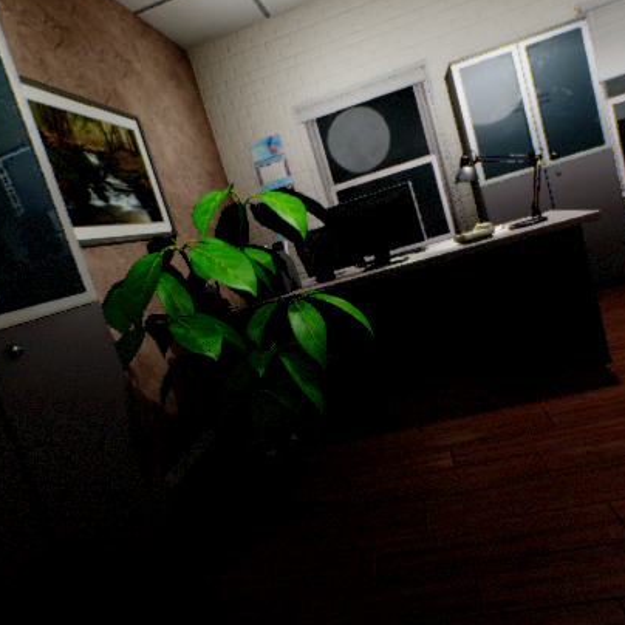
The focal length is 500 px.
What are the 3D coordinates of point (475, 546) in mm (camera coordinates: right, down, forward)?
(555, 793, 1681)

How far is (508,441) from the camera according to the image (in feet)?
7.47

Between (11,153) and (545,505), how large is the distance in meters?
2.17

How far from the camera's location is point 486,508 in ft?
6.10

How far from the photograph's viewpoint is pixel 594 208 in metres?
4.10

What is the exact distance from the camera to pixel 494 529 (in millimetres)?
1733

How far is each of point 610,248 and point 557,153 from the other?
0.92m

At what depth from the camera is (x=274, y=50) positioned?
4833mm

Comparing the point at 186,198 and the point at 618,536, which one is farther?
the point at 186,198

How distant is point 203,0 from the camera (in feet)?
13.5

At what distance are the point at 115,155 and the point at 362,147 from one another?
2653 millimetres

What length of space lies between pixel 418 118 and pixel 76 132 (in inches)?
129

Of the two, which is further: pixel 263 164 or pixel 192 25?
pixel 263 164

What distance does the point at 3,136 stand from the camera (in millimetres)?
1578

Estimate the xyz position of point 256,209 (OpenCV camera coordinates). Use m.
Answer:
(-0.29, -0.54, 2.57)

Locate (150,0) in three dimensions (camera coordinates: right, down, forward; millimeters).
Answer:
(-1276, -2471, 3906)

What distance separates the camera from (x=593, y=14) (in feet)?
13.9

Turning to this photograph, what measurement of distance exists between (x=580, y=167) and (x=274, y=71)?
2987 mm

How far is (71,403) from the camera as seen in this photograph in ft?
5.15

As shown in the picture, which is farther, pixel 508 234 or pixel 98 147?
pixel 98 147

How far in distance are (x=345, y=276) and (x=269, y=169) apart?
2507 mm

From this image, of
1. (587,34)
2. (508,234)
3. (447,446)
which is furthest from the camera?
(587,34)

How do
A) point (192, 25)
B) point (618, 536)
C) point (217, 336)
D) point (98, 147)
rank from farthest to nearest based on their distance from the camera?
point (192, 25), point (98, 147), point (217, 336), point (618, 536)
